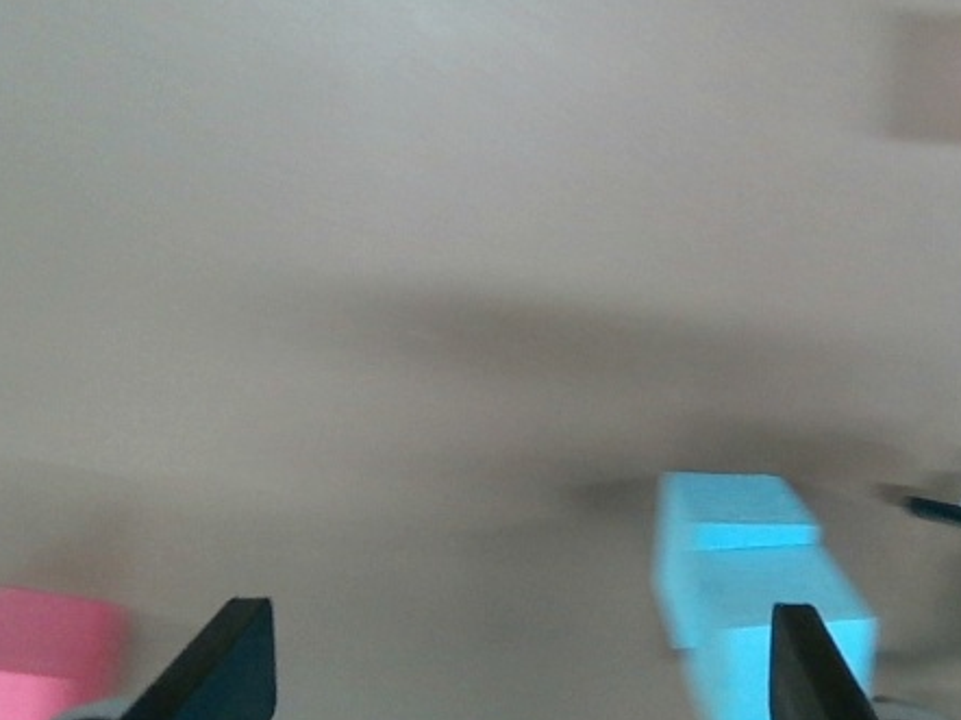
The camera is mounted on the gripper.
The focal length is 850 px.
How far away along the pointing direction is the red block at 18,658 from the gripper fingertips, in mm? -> 189 mm.
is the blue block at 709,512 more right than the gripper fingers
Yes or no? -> Yes.
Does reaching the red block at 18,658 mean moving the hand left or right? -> Left.
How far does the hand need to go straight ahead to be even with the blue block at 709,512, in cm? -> 22.4 cm.
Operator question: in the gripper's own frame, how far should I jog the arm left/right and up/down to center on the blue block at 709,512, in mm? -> Right by 71 mm and down by 55 mm.
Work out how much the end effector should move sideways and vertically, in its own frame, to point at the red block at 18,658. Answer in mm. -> Left by 233 mm and down by 109 mm.
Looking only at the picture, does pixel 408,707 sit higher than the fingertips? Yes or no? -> No.
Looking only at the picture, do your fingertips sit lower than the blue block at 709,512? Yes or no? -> Yes.
